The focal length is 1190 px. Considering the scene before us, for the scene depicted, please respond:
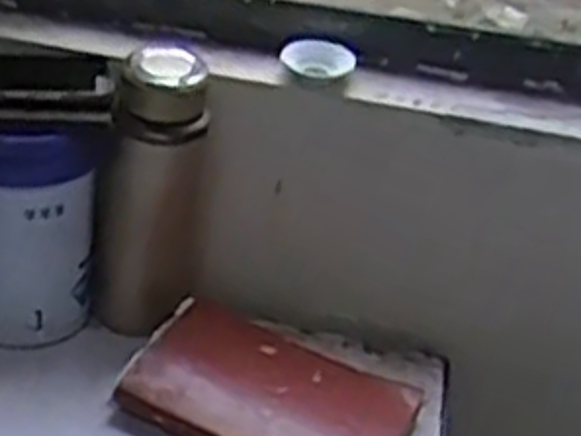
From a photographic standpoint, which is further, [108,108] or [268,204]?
[268,204]

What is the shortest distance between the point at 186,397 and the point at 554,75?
38.7cm

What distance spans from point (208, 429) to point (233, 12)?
0.35m

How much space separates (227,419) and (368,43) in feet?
1.07

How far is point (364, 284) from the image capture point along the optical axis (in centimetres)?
104.7

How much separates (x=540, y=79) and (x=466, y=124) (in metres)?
0.07

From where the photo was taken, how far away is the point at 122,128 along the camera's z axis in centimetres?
92.8

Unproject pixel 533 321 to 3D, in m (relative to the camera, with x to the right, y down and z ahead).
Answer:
(0.203, 0.090, 1.050)

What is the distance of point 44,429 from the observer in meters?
0.91

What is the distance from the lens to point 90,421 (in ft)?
3.03

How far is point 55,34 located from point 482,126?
0.36m

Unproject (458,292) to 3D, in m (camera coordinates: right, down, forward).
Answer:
(0.140, 0.065, 1.046)

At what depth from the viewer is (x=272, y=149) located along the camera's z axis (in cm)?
100.1

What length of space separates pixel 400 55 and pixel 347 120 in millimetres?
67

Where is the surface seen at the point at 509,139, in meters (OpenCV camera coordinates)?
(0.169, -0.060, 0.991)

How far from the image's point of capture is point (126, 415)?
0.93 metres

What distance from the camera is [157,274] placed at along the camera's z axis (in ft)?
3.35

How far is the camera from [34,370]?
96.9 centimetres

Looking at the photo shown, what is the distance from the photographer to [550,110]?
1.00m
